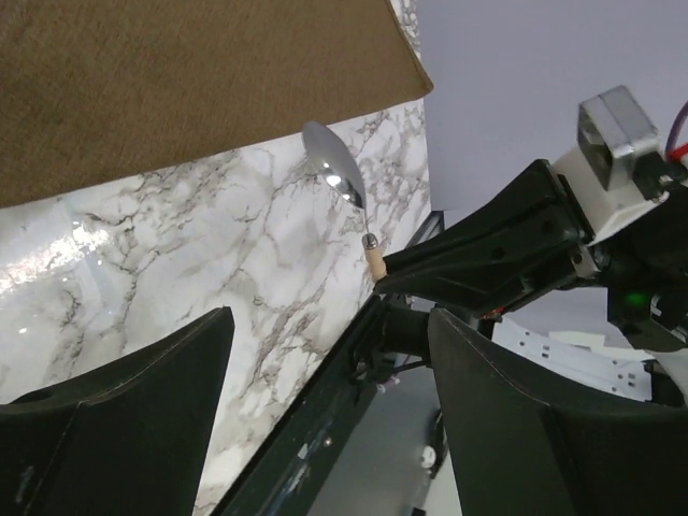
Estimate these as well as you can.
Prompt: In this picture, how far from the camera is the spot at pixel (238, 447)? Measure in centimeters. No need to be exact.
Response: about 35 cm

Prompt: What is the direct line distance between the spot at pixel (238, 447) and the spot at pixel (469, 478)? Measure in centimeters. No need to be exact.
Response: about 29 cm

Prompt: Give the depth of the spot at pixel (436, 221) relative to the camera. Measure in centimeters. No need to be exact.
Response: about 81 cm

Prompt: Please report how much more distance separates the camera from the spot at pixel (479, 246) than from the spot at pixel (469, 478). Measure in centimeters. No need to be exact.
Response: about 17 cm

